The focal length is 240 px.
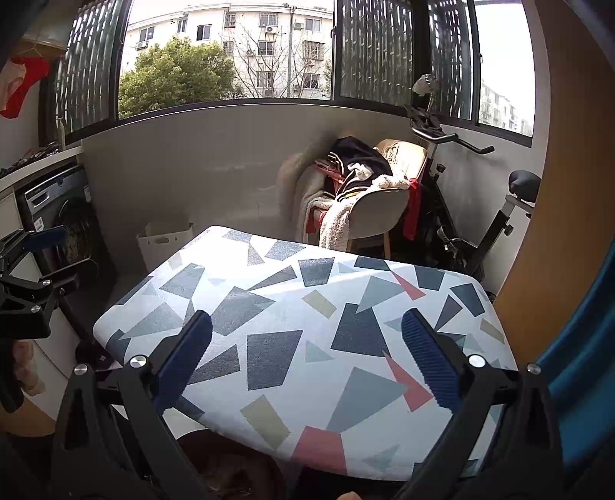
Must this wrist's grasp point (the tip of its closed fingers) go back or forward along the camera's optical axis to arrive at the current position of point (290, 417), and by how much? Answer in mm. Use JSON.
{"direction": "forward", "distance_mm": 169}

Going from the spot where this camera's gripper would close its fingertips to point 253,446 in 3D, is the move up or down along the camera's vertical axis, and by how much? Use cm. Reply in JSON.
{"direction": "down", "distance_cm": 26.5}

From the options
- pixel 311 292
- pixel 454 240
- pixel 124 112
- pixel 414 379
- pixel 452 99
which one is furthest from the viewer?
pixel 452 99

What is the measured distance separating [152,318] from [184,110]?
112.1 centimetres

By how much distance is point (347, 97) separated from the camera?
138.9 cm

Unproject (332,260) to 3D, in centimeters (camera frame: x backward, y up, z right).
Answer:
(-69.8, -4.1, 7.2)

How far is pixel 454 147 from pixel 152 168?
1858mm

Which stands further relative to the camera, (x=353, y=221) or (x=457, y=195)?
(x=457, y=195)

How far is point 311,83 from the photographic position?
1.312 m

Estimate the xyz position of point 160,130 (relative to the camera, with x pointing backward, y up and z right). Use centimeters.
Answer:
(-100.6, 63.8, -81.1)

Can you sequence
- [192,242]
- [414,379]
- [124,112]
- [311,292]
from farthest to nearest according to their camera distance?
[124,112] → [192,242] → [311,292] → [414,379]

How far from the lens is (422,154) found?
105.4cm

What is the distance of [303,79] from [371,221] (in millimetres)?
1070

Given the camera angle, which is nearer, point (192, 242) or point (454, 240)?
point (192, 242)

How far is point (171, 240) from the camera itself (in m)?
1.117

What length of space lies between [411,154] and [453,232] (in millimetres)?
472

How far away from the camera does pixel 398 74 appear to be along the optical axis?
141.6 cm

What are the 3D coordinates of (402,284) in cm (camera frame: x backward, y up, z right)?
(-59.8, -10.2, 25.5)

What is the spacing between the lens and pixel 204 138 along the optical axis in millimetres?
1122

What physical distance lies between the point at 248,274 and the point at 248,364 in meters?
0.282

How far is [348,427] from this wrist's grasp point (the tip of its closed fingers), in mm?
292

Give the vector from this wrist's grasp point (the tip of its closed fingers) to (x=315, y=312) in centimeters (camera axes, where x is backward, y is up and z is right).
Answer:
(-38.3, -10.9, 1.5)

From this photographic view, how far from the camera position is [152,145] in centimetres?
102.5

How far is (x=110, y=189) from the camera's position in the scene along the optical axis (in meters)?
1.027

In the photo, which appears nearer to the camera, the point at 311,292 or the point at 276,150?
the point at 311,292

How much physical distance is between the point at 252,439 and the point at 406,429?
239mm

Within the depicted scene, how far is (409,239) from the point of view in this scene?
118.2 cm
